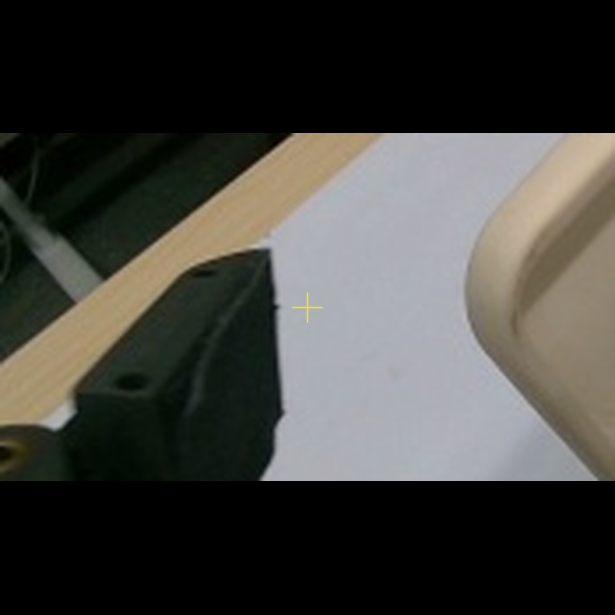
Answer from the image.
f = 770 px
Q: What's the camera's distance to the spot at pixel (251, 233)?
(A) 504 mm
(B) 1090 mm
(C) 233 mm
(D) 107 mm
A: (A)
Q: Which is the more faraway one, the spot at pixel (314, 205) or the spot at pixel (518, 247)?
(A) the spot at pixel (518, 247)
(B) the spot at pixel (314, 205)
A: (B)
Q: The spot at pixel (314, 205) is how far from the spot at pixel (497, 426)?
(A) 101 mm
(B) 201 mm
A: (B)
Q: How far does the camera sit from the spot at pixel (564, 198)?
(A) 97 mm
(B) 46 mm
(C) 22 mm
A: (A)
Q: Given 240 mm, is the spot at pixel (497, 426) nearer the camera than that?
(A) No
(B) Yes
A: (A)
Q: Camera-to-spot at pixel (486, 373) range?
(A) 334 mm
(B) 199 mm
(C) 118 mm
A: (A)
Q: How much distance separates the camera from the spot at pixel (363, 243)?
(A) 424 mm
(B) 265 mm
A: (A)
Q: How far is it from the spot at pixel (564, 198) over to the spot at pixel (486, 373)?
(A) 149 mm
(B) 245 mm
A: (B)
